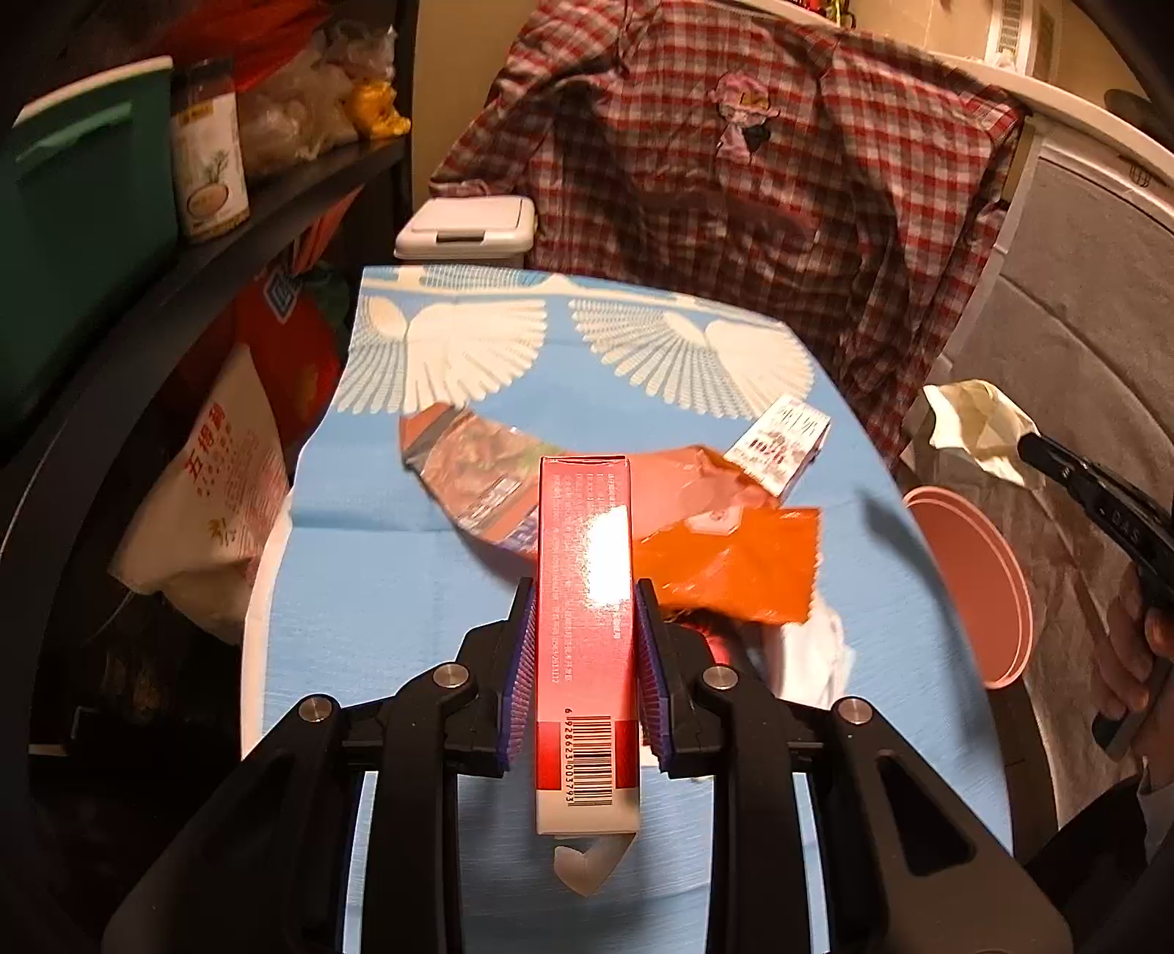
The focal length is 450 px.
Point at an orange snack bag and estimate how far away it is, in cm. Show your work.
Position in the image: (735, 561)
Opposite edges: (723, 614), (727, 507)
Size in the image = sqrt((727 - 723)^2 + (614 - 507)^2) = 107 px
True size ≈ 5.3 cm
Distance = focal length * true size / size in the image = 450 * 5.3 / 107 = 22.3 cm
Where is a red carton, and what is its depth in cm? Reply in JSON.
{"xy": [588, 737], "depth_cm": 9.5}
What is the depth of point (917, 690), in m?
0.21
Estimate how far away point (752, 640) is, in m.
0.23
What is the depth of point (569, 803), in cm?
8.7
